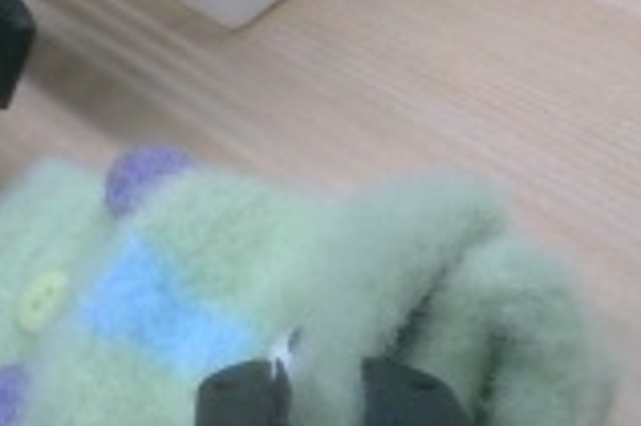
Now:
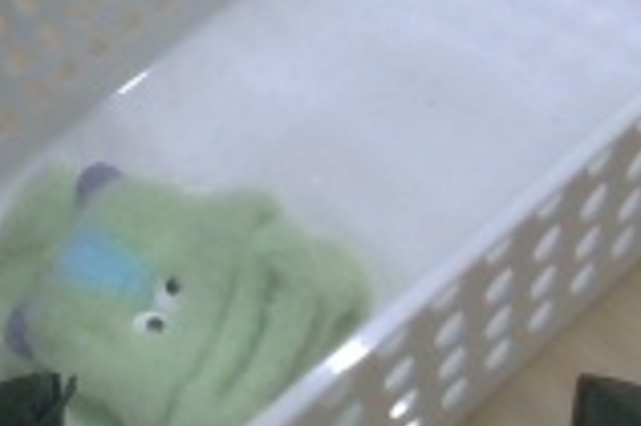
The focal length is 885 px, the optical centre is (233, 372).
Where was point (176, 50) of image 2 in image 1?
out of view
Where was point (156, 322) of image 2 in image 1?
out of view
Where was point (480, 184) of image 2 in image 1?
out of view
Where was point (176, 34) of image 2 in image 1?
out of view
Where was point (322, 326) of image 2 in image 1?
out of view
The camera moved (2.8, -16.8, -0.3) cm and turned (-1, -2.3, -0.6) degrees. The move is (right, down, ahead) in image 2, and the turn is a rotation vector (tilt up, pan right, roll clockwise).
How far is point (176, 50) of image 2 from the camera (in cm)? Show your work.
In image 1: out of view, so can't triangulate
Estimated depth ≈ 34.2 cm
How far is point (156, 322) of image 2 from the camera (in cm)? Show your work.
In image 1: out of view, so can't triangulate
Estimated depth ≈ 23.1 cm
